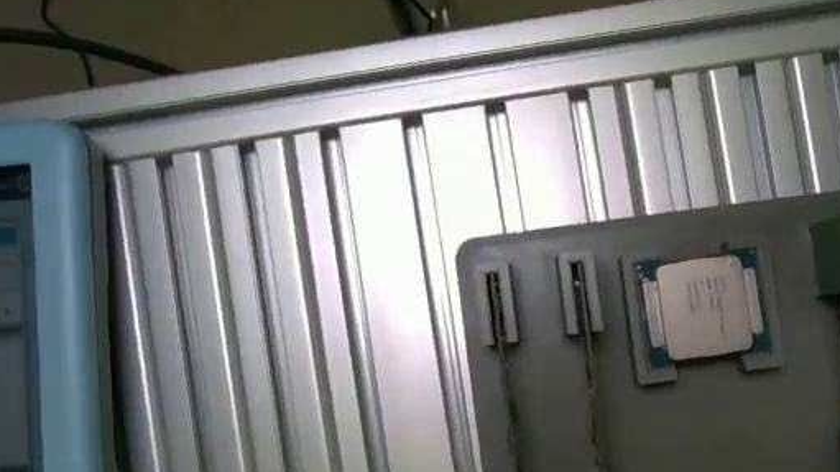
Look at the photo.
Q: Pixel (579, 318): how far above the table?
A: 1.1 inches.
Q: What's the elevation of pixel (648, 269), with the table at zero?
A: 0.7 inches.
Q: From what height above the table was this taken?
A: 11.8 inches.
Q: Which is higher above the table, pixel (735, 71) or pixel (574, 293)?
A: Pixel (574, 293).
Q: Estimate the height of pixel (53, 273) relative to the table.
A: 1.3 inches.
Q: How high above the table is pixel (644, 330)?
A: 0.7 inches.
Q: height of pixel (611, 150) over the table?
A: 0.0 inches.
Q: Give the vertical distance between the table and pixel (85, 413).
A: 1.3 inches.
